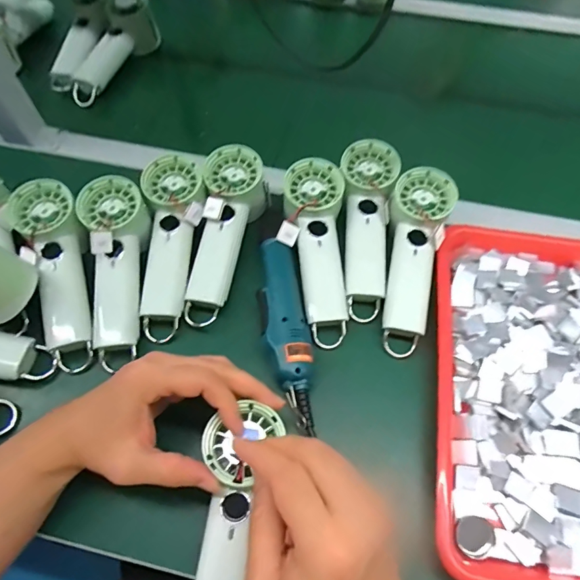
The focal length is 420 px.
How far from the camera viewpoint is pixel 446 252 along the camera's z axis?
0.440m

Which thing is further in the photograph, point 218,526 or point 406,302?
point 406,302

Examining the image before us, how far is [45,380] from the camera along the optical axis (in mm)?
395

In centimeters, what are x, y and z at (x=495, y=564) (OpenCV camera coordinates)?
(15.9, 21.2, 31.0)

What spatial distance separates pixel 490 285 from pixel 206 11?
0.853 metres

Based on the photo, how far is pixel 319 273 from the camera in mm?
421

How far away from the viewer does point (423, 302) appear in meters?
0.410

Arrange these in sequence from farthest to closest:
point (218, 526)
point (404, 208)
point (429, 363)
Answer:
1. point (404, 208)
2. point (429, 363)
3. point (218, 526)

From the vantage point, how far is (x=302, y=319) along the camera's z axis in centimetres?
39.8

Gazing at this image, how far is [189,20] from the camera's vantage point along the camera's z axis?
889 millimetres

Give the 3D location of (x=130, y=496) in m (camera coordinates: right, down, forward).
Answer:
(-0.133, 0.173, 0.346)

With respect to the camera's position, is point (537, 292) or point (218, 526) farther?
point (537, 292)

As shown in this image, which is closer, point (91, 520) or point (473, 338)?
point (91, 520)

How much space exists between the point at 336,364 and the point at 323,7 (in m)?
0.651

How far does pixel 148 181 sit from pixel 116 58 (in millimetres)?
302

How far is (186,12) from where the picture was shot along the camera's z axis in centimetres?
86.8

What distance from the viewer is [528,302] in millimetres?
419

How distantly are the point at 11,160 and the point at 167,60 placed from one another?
416 mm

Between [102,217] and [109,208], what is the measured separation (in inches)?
0.52

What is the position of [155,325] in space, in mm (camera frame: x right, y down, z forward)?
(-135, 36, 426)

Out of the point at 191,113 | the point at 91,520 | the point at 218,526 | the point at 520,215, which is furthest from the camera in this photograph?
the point at 191,113

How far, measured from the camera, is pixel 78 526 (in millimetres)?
335

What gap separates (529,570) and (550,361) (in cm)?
17.7
